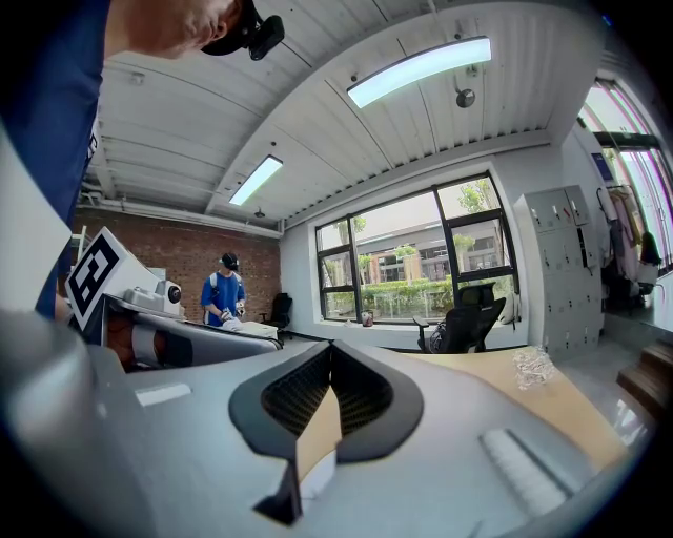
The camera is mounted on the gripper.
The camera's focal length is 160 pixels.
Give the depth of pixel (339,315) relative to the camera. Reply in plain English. Close to 9.7 feet.
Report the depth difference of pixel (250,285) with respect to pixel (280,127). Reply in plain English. Roughly 5.8 feet farther from the camera.
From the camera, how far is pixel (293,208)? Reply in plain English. The camera is 9.9 feet from pixel (293,208).
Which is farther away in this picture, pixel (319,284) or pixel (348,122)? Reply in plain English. Pixel (319,284) is more distant.
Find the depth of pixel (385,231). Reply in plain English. 8.3 feet or so.
